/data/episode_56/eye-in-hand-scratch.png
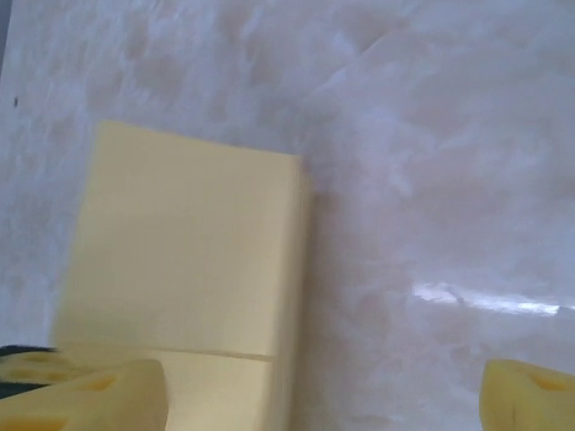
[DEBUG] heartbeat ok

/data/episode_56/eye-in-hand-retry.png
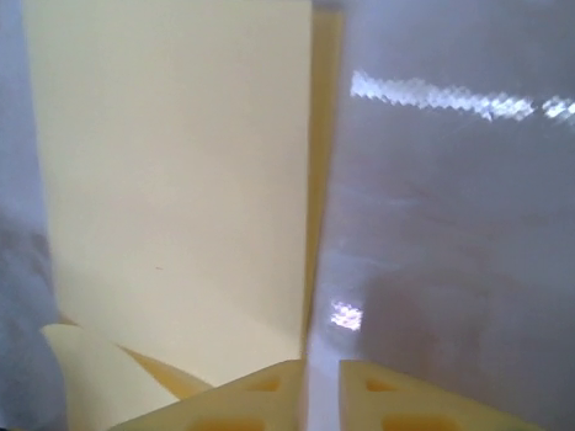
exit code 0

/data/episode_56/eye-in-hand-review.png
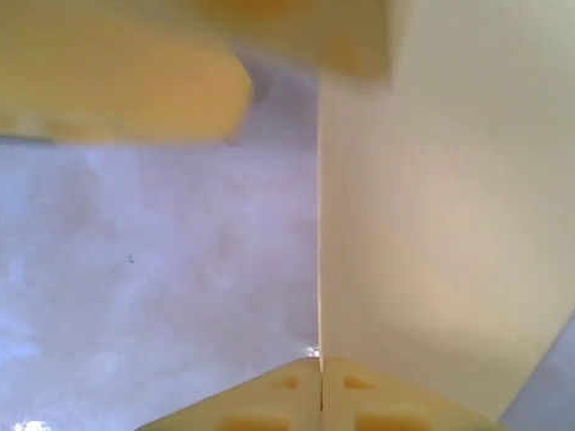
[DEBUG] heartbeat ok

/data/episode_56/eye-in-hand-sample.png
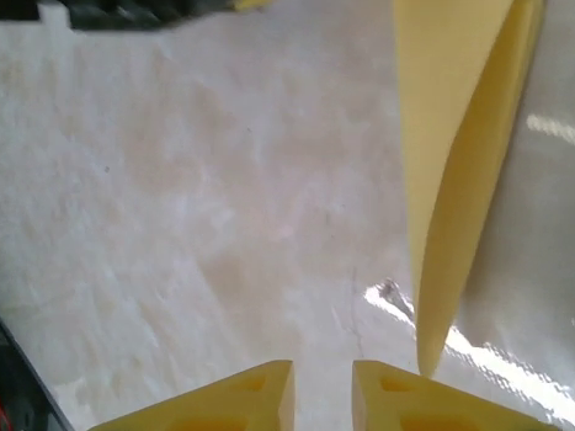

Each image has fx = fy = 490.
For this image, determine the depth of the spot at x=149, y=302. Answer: 23.4 cm.
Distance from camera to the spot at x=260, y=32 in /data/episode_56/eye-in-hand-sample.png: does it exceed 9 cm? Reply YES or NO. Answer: YES
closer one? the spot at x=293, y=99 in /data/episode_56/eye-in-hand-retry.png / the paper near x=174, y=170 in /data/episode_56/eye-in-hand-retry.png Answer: The spot at x=293, y=99 in /data/episode_56/eye-in-hand-retry.png is closer.
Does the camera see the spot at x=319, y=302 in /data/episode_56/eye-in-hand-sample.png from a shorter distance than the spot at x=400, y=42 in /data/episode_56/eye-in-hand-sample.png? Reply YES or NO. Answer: NO
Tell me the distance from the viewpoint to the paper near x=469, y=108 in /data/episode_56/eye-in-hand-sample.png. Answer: That's 11.4 cm.
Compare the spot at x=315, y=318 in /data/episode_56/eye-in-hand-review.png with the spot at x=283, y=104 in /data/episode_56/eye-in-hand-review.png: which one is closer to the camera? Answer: The closer one is the spot at x=315, y=318 in /data/episode_56/eye-in-hand-review.png.
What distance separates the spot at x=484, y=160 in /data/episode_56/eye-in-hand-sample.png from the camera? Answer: About 11.2 cm from the camera.
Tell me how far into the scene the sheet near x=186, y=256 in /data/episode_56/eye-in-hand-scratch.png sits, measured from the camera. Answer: The depth is 21.8 cm.
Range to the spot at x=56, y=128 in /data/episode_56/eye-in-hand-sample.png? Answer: The camera is 29.6 cm from the spot at x=56, y=128 in /data/episode_56/eye-in-hand-sample.png.
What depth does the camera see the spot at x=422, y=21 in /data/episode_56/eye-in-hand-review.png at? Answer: Close to 14.2 cm.
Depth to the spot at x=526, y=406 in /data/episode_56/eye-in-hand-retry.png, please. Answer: Its depth is about 8.1 cm.
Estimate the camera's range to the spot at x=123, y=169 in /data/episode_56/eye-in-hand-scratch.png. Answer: Somewhere near 22.7 cm.
